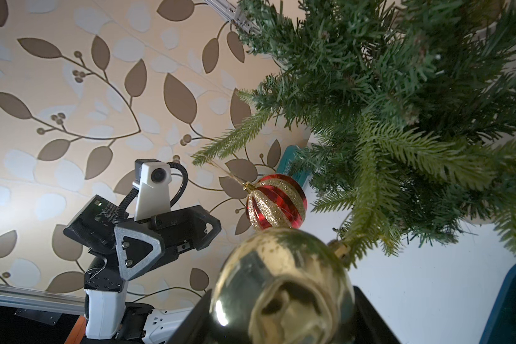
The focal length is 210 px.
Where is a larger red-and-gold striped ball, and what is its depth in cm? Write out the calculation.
Pixel: (276, 206)
Opposite edges: (246, 203), (306, 200)
Span in the image = sqrt((306 - 246)**2 + (203 - 200)**2) = 60 px
Physical span ~ 7.1 cm
Distance = focal length * physical span / span in the image = 210 * 7.1 / 60 = 24.9 cm
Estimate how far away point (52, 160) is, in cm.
60.7
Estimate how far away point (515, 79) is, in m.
0.160
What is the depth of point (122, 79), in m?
0.646
